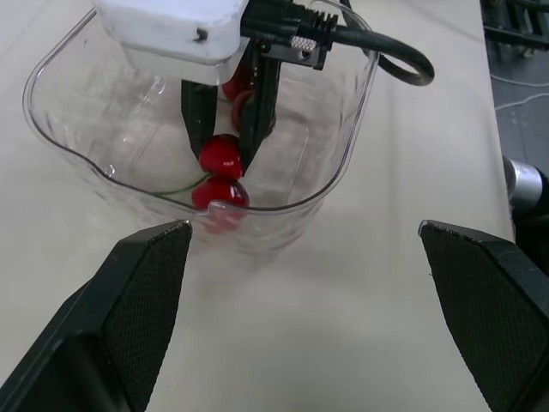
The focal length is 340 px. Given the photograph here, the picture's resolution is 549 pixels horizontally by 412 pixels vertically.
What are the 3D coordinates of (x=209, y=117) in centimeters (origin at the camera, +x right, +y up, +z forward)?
(-4.1, 5.6, 21.0)

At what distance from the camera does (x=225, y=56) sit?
0.105 m

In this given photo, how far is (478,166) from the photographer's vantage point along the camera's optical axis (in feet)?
0.822

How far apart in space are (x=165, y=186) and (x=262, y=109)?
78 millimetres

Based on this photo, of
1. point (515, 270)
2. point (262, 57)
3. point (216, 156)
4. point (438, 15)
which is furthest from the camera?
point (438, 15)

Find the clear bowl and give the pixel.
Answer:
(292,219)

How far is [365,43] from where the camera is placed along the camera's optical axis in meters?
0.135

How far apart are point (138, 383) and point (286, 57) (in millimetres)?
131

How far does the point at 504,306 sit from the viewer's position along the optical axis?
0.212 feet

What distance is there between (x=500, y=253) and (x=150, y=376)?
0.252ft

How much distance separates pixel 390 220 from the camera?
218mm

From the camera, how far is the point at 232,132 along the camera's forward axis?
238 millimetres

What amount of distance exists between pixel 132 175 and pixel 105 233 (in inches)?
1.63

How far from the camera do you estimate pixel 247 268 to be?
0.634ft

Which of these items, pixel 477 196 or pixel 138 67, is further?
pixel 477 196

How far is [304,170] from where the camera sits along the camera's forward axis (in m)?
0.228

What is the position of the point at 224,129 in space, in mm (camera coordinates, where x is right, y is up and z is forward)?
(-36, 55, 238)

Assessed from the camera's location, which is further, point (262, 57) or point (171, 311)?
point (262, 57)
